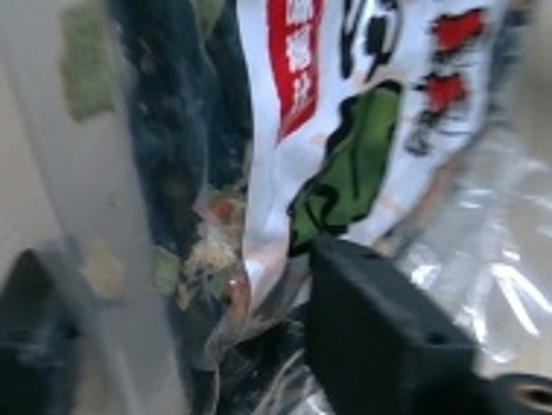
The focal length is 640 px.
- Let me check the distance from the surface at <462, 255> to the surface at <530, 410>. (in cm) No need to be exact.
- They're about 17 cm apart.
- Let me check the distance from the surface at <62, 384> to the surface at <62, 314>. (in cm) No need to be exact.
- Estimated: 1 cm.
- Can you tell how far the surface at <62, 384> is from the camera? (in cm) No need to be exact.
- 8 cm or so.
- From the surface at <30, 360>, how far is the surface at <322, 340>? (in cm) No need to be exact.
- 5 cm
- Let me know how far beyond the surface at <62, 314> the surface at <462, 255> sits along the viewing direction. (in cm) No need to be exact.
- Around 16 cm, I think.
